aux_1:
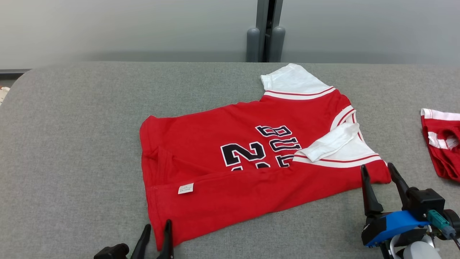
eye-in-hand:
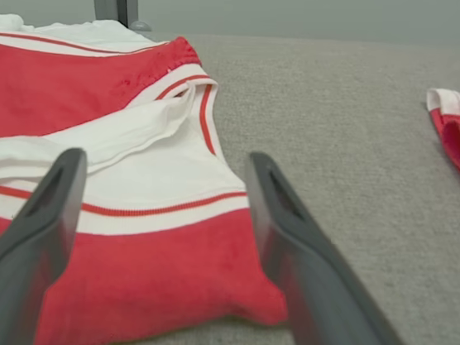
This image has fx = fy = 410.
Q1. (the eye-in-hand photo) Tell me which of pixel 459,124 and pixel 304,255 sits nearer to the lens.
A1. pixel 304,255

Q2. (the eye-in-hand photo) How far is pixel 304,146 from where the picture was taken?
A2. 23.0 centimeters

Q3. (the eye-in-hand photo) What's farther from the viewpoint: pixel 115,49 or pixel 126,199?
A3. pixel 115,49

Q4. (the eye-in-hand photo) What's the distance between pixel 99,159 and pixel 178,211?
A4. 4.8 centimeters

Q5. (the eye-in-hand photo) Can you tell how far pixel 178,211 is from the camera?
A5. 16.6 centimeters

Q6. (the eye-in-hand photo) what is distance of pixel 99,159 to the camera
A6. 18.1 centimeters

